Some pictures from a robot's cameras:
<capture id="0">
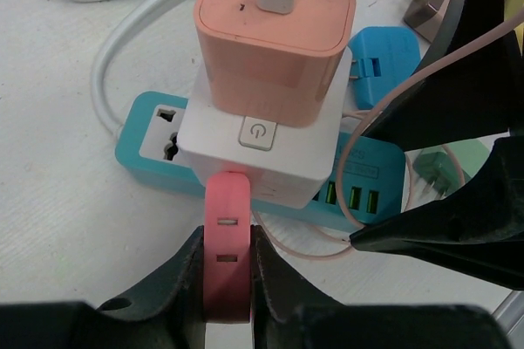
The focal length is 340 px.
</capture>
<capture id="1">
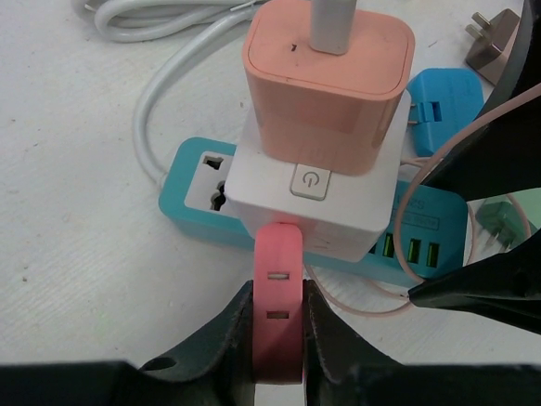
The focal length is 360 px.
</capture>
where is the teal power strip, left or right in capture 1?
Right

